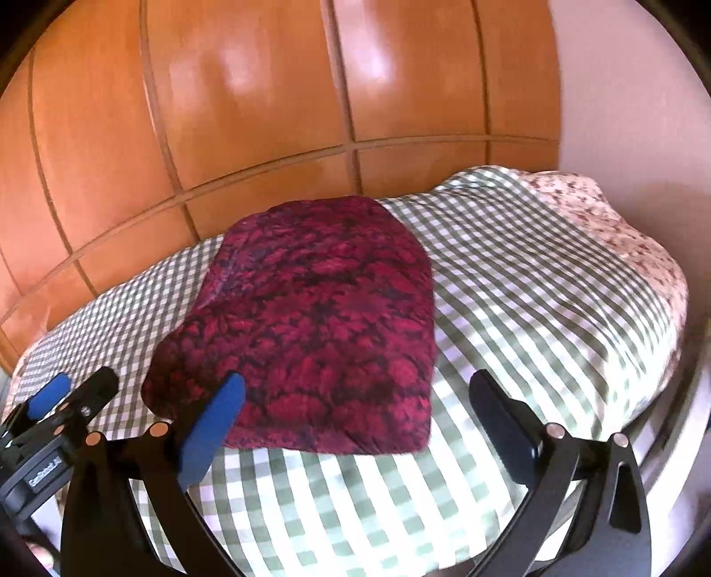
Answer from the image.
If I'm looking through this camera, how far away is the green-and-white checked bed cover seen at 511,302?
(1) 0.635 m
(2) 0.298 m
(3) 0.140 m
Answer: (2) 0.298 m
Which is the more faraway one, the dark red patterned garment seen at 320,337 or the surface at 537,245?
(1) the dark red patterned garment seen at 320,337
(2) the surface at 537,245
Answer: (2) the surface at 537,245
Which has the larger depth value, the surface at 513,329 or the surface at 302,369?
(1) the surface at 302,369
(2) the surface at 513,329
Answer: (2) the surface at 513,329
How far is the surface at 567,415 from where the picture was taken?
(1) 0.120 m
(2) 0.178 m
Answer: (2) 0.178 m
what is distance of the surface at 385,101 to the camera
(1) 0.480 m
(2) 0.218 m
Answer: (1) 0.480 m
Seen from the camera, which is farther off, the surface at 148,419 or the surface at 213,484?
(1) the surface at 148,419
(2) the surface at 213,484
Answer: (1) the surface at 148,419
